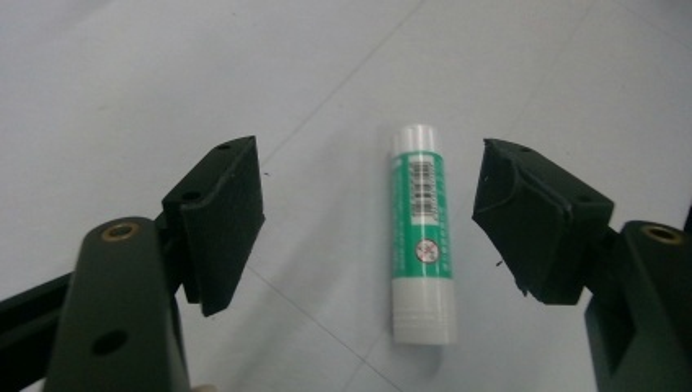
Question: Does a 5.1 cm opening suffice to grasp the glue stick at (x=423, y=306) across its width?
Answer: Yes.

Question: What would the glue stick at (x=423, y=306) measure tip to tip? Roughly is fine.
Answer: I'd say 10 cm.

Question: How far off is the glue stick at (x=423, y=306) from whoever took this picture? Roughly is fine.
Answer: 15 cm or so.

